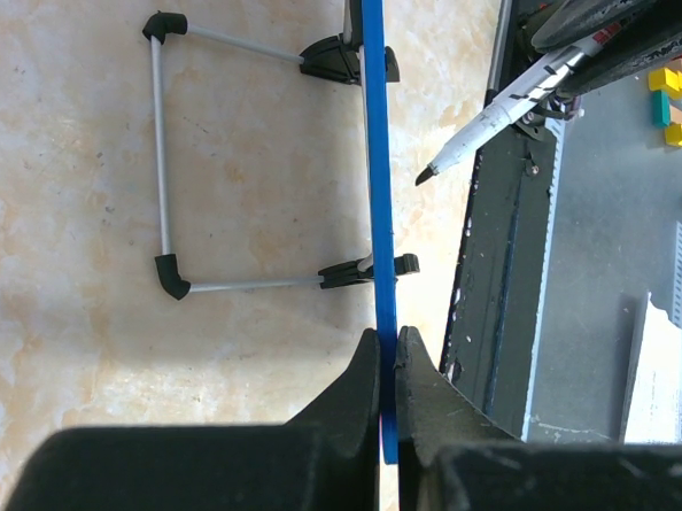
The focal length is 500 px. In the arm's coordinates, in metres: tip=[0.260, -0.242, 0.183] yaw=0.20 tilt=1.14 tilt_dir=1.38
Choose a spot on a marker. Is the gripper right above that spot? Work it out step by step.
Marker: at (551, 69)
Going straight down, the gripper lands at: (203, 339)
Error right in the picture ≈ 0.032 m
Error up in the picture ≈ 0.082 m
Picture right, in the arm's axes = (cos(yaw), sin(yaw)) = (cos(0.20), sin(0.20)) = (0.980, 0.199)
Picture up, in the arm's axes = (-sin(yaw), cos(yaw)) = (-0.199, 0.980)
Move = error right × picture right + error up × picture up = 0.032 × (0.980, 0.199) + 0.082 × (-0.199, 0.980) = (0.015, 0.087) m
Target = tip + move = (0.260, -0.242) + (0.015, 0.087) = (0.275, -0.155) m
Length of the move = √(0.015² + 0.087²) = 0.088 m
Lined up (within 0.02 m)? 0.088 ≥ 0.02, so no
